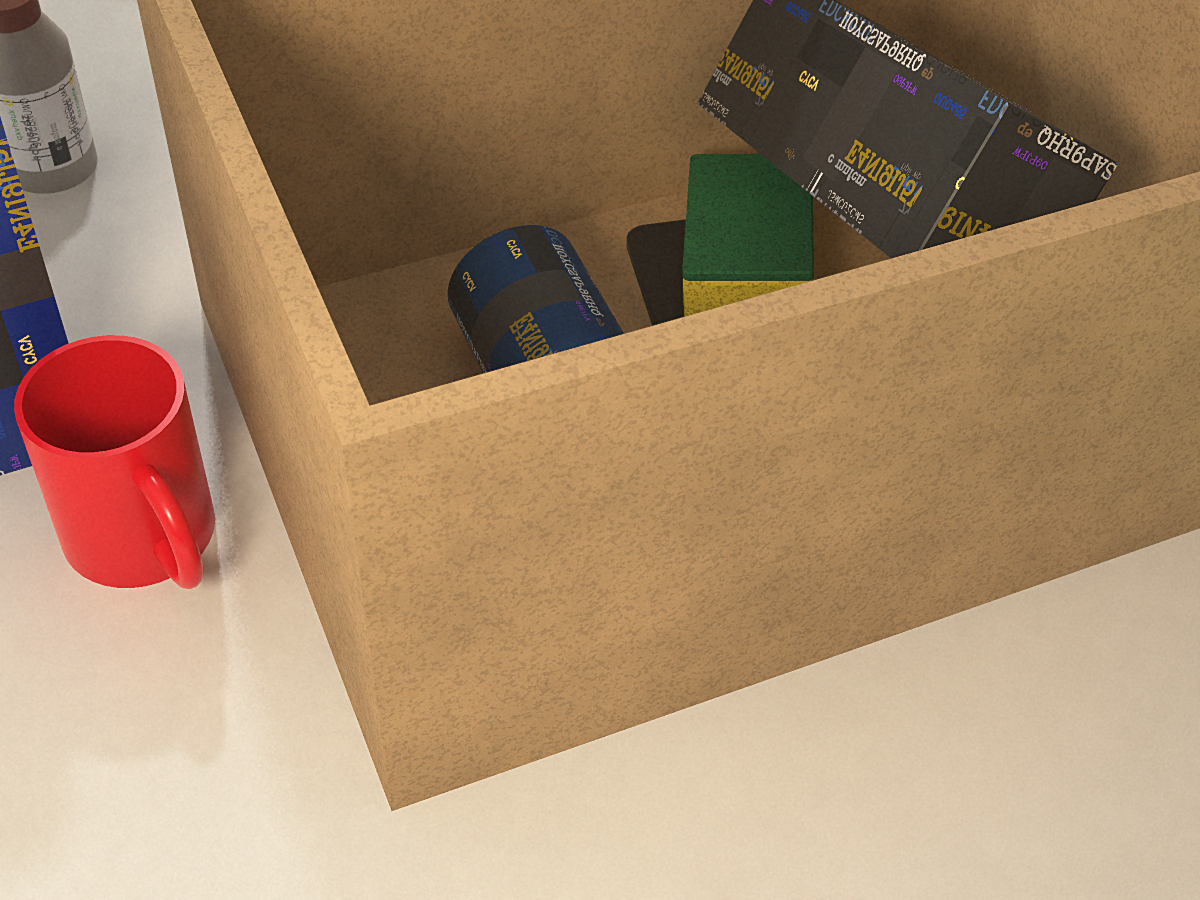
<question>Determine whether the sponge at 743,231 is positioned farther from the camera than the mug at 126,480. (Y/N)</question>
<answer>Y</answer>
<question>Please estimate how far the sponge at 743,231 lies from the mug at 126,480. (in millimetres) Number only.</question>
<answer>315</answer>
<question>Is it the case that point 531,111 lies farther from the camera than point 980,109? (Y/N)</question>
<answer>Y</answer>
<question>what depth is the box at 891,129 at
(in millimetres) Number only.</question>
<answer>701</answer>
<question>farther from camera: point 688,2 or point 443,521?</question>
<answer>point 688,2</answer>
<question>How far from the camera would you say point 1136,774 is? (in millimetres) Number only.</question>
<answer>686</answer>
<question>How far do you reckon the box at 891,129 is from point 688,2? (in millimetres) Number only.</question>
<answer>156</answer>
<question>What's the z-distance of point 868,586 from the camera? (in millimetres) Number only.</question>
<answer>686</answer>
